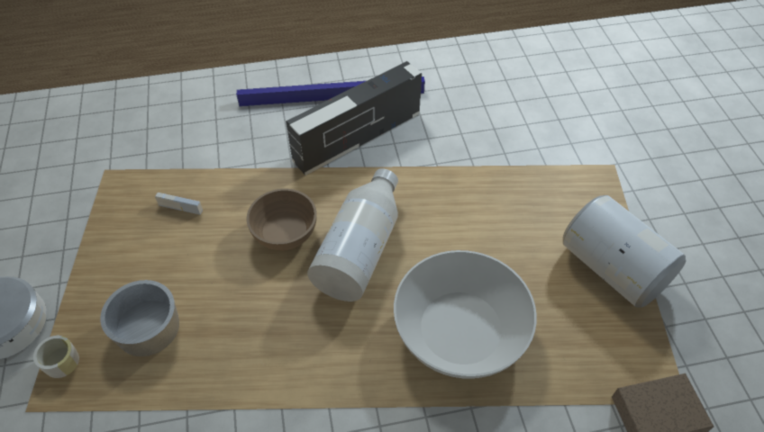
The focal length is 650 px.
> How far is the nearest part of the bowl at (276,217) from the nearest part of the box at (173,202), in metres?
about 0.069 m
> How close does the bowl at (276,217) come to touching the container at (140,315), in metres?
about 0.108 m
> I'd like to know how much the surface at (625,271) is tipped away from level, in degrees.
about 61 degrees
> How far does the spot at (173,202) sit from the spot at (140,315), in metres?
about 0.150 m
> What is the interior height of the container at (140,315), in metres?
about 0.030 m
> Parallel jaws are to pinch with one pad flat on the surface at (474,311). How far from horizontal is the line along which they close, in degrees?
about 90 degrees
